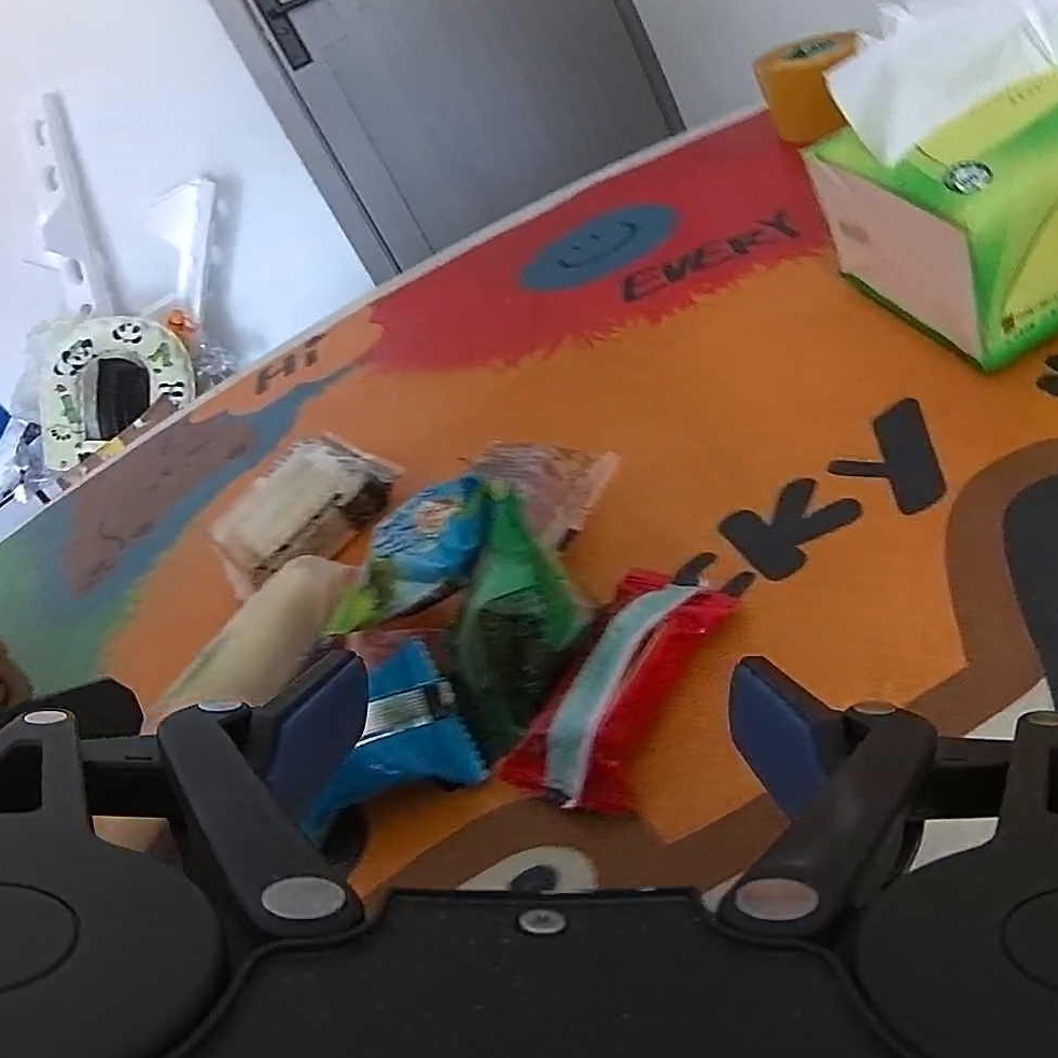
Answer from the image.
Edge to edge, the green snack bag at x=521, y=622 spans 2.9cm.
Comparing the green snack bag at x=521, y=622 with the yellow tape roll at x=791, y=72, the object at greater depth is the yellow tape roll.
